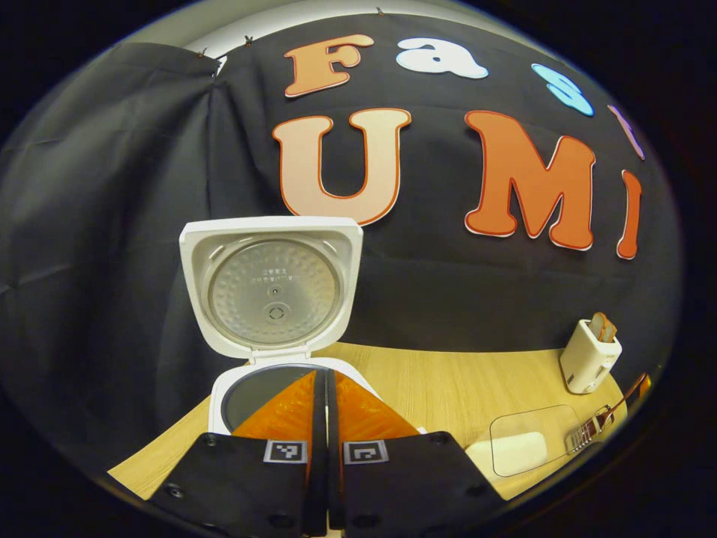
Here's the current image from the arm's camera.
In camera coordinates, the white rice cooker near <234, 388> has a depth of 0.28 meters.
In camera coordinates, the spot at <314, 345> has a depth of 0.40 meters.
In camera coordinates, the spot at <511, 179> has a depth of 0.39 meters.
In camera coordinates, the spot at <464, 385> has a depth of 0.51 meters.
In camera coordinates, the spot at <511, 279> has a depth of 0.49 meters.
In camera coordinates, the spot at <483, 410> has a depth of 0.41 meters.
